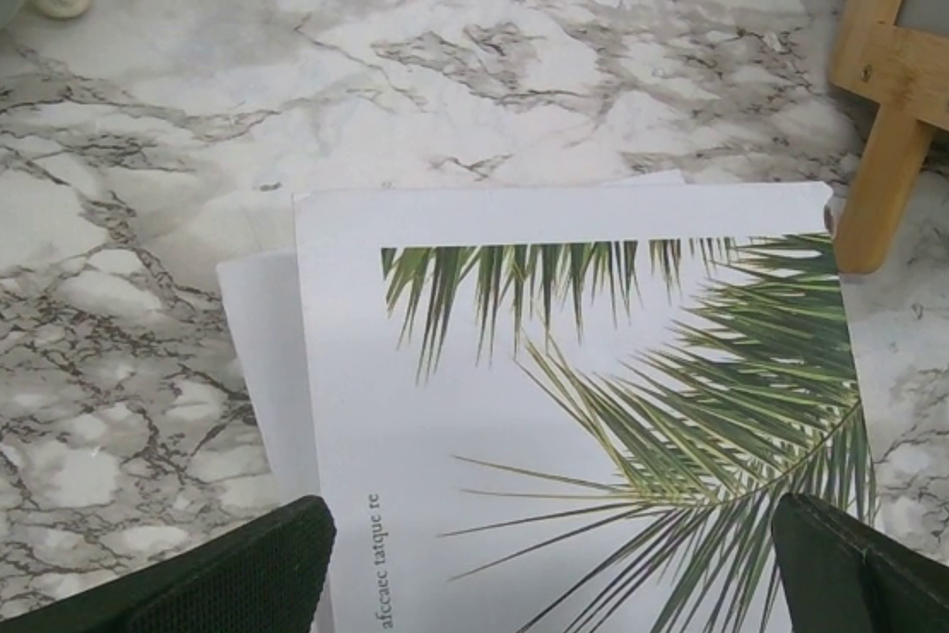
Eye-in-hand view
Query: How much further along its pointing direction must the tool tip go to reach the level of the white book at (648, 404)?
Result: 6.7 centimetres
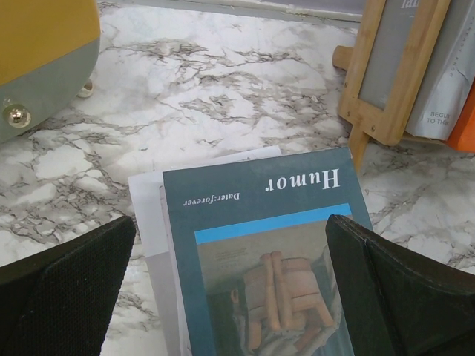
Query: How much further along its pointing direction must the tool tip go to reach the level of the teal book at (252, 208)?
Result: 7.5 centimetres
